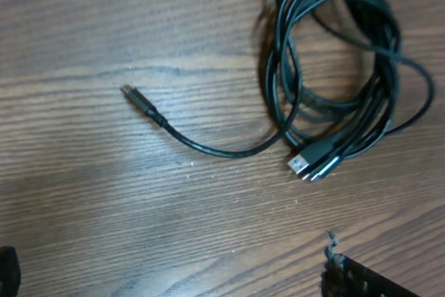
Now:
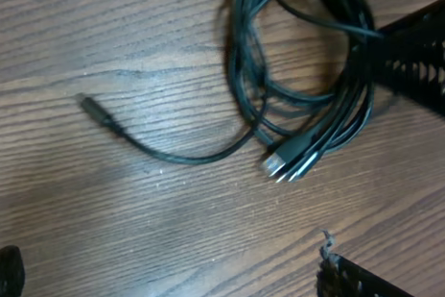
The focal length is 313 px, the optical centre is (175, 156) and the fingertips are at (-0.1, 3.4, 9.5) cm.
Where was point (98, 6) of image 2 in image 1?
[146, 6]
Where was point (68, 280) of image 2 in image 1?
[93, 259]
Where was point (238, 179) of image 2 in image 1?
[262, 177]
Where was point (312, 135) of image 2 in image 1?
[335, 140]
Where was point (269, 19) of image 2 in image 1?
[301, 31]
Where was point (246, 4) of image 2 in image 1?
[287, 15]
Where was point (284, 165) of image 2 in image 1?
[308, 166]
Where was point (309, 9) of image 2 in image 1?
[338, 24]
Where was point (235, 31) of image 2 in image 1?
[275, 39]
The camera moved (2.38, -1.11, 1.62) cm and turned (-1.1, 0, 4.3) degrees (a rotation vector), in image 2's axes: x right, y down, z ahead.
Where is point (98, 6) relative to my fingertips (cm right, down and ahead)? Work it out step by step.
Same point in image 1: (146, 6)
Lens distortion: small
Without the rotation = (146, 6) rotated by (1.1, 0, -4.3) degrees = (134, 1)
Shift in x = 134 - 98 = 36 px
Pixels from centre = 134 - 175 = -41 px
Depth = (focal length · move right - pixels from centre · move ahead) / shift = (313 · 2.38 - (-41) · 1.62) / 36 = (744.94 - (-66.42)) / 36 = 811.36 / 36 = 22.5 cm
Right of the camera = (x - centre x) · depth / focal length = (98 - 175) · 22.5 / 313 = -5.5 cm
Down from the camera = (y - centre y) · depth / focal length = (6 - 156) · 22.5 / 313 = -10.8 cm
Offset = (right, down, depth) - fingertips = (-5.5, -10.8, 22.5) - (-0.1, 3.4, 9.5) = (-5.4, -14.2, 13.0) cm
Between the fingers? no
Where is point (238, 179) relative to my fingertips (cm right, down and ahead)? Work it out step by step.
Same point in image 1: (262, 177)
Lens distortion: small
Without the rotation = (262, 177) rotated by (1.1, 0, -4.3) degrees = (263, 164)
Shift in x = 263 - 238 = 25 px
Pixels from centre = 263 - 175 = 88 px
Depth = (focal length · move right - pixels from centre · move ahead) / shift = (313 · 2.38 - 88 · 1.62) / 25 = (744.94 - 142.56) / 25 = 602.38 / 25 = 24.1 cm
Right of the camera = (x - centre x) · depth / focal length = (238 - 175) · 24.1 / 313 = 4.9 cm
Down from the camera = (y - centre y) · depth / focal length = (179 - 156) · 24.1 / 313 = 1.8 cm
Offset = (right, down, depth) - fingertips = (4.9, 1.8, 24.1) - (-0.1, 3.4, 9.5) = (5.0, -1.6, 14.6) cm
Between the fingers? no
